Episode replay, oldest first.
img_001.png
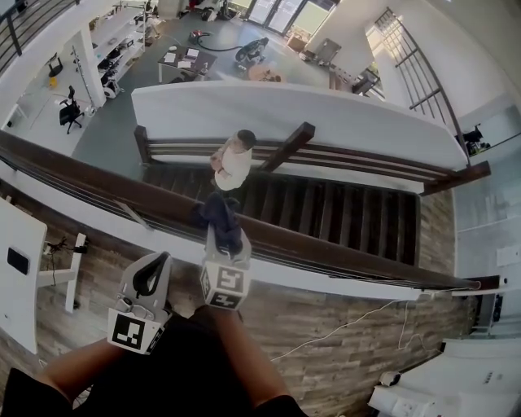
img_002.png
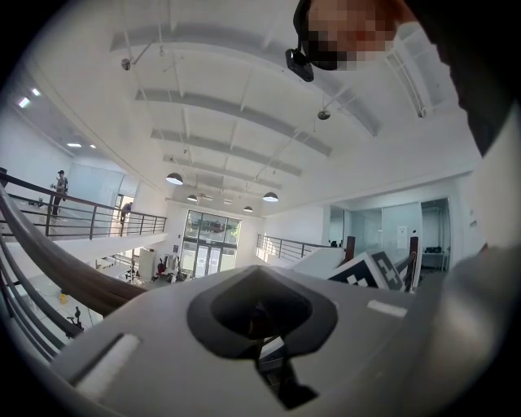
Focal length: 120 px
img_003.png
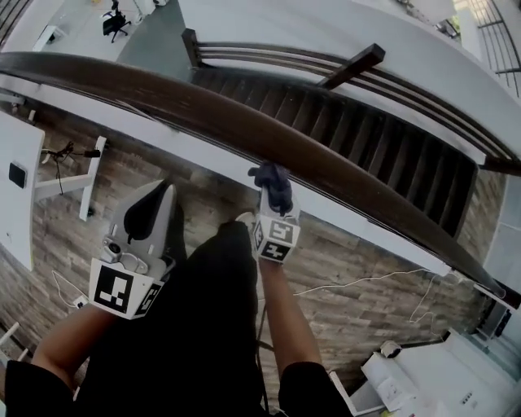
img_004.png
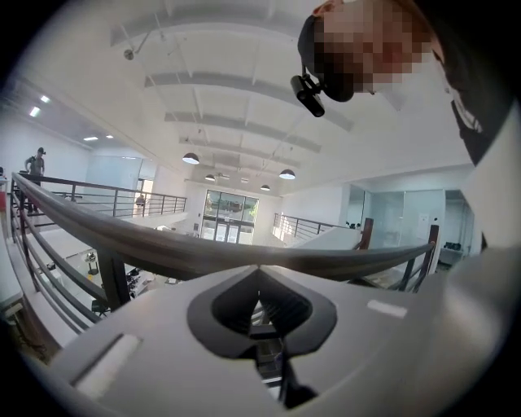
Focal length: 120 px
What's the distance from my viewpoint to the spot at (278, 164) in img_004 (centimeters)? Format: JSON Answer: {"estimate_cm": 438}
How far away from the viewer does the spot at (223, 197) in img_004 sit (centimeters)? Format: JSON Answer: {"estimate_cm": 596}
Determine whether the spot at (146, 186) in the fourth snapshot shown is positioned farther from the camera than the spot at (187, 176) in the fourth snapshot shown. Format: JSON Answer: {"estimate": false}
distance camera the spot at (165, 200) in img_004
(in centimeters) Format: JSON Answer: {"estimate_cm": 381}
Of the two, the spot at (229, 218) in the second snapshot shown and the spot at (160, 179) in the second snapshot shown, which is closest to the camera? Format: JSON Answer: {"estimate": "spot at (160, 179) in the second snapshot shown"}
